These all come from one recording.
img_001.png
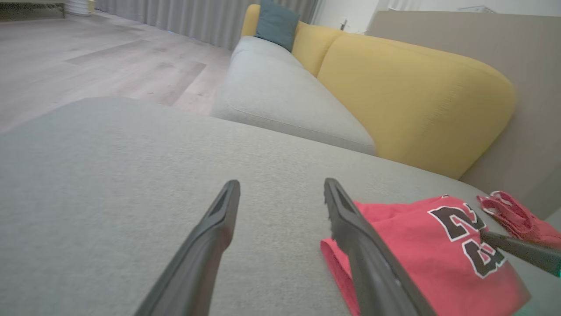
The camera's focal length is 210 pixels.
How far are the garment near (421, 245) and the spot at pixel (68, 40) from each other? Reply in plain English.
Straight-line distance, the garment near (421, 245) to the spot at pixel (68, 40): 246.1 cm.
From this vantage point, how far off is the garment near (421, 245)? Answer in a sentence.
Measured from the camera, the garment near (421, 245) is 23.9 cm away.
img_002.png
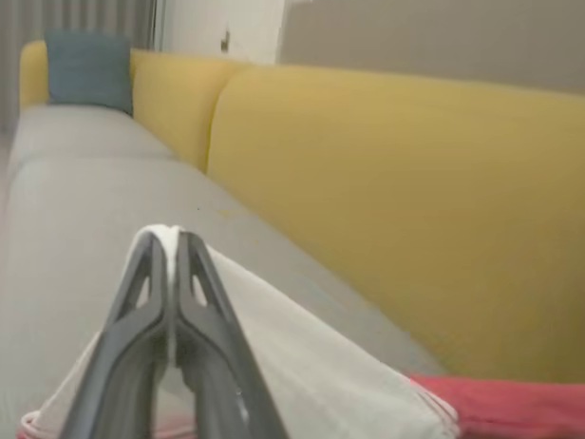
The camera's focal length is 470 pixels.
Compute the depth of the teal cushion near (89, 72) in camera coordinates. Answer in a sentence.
The camera is separated from the teal cushion near (89, 72) by 226.8 cm.
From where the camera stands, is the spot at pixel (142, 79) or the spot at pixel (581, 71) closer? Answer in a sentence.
For the spot at pixel (142, 79) versus the spot at pixel (581, 71), closer to the camera is the spot at pixel (581, 71).
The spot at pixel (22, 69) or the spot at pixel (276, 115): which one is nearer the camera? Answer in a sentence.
Between the spot at pixel (22, 69) and the spot at pixel (276, 115), the one that comes first in depth is the spot at pixel (276, 115).
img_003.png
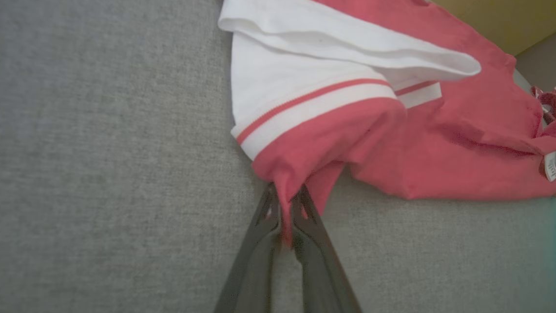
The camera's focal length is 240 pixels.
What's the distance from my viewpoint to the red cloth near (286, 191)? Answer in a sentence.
The red cloth near (286, 191) appears at a camera distance of 8.9 cm.
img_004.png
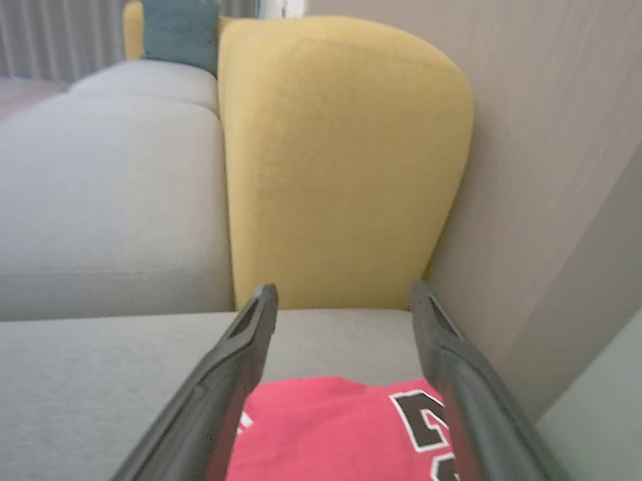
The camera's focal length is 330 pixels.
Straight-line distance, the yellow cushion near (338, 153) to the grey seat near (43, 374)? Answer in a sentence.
The straight-line distance between the yellow cushion near (338, 153) and the grey seat near (43, 374) is 35.3 cm.
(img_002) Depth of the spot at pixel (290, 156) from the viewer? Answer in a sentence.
The photo places the spot at pixel (290, 156) at a depth of 106.5 cm.
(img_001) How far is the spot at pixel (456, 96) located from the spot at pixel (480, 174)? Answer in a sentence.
The 3D distance between the spot at pixel (456, 96) and the spot at pixel (480, 174) comes to 33.9 cm.
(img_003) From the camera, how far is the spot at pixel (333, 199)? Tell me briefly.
The spot at pixel (333, 199) sits 12.3 cm from the camera.
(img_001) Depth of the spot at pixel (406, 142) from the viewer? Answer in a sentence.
From the lens, the spot at pixel (406, 142) is about 70.3 cm away.
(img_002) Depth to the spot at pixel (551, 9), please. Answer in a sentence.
Seen from the camera, the spot at pixel (551, 9) lies at a depth of 93.9 cm.
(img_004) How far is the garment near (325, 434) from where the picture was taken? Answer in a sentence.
From where the picture was taken, the garment near (325, 434) is about 20.6 cm away.
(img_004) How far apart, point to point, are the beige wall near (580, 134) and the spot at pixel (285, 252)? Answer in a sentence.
The distance separating the beige wall near (580, 134) and the spot at pixel (285, 252) is roughly 36.4 cm.
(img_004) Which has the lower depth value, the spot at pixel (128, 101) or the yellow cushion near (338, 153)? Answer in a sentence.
Of the spot at pixel (128, 101) and the yellow cushion near (338, 153), the camera is closer to the yellow cushion near (338, 153).
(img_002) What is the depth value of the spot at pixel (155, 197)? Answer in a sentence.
Measured from the camera, the spot at pixel (155, 197) is 100.8 cm away.
